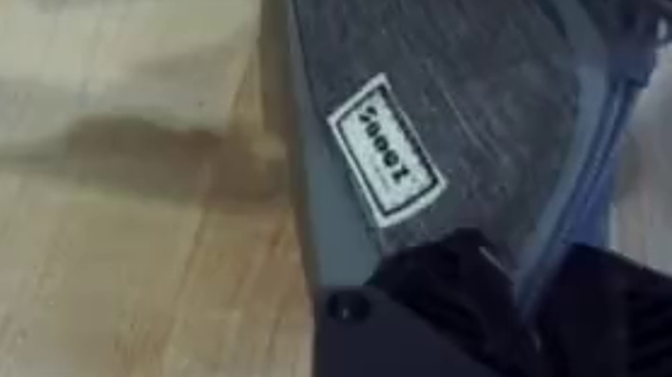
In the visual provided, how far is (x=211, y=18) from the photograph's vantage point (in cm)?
30.9

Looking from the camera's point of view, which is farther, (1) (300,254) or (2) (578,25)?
(1) (300,254)

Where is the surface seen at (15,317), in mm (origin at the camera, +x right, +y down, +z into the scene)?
(-85, 34, 229)

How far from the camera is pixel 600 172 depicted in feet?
0.615

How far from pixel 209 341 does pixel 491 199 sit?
0.288ft

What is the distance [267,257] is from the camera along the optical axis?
253 millimetres

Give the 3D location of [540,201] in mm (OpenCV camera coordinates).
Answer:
(43, 3, 189)

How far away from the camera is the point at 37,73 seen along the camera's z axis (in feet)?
0.922

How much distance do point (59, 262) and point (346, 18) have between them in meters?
0.104

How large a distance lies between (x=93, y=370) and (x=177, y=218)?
0.172 feet

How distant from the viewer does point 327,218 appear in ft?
0.718

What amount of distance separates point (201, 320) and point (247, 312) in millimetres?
13

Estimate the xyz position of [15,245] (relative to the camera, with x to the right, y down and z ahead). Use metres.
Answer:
(-0.090, 0.016, 0.242)

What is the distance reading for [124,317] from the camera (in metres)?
0.235

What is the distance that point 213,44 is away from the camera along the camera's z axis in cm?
30.2

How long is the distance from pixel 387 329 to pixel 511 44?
0.248 feet

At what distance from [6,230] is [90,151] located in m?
0.037

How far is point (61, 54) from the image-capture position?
0.288 meters

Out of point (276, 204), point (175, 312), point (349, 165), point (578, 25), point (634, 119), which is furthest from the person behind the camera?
point (634, 119)

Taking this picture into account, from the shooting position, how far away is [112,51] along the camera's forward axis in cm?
29.2

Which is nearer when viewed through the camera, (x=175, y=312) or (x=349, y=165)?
(x=349, y=165)

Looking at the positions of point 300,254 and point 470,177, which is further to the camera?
point 300,254

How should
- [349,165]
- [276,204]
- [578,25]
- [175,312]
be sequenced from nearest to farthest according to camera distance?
1. [578,25]
2. [349,165]
3. [175,312]
4. [276,204]
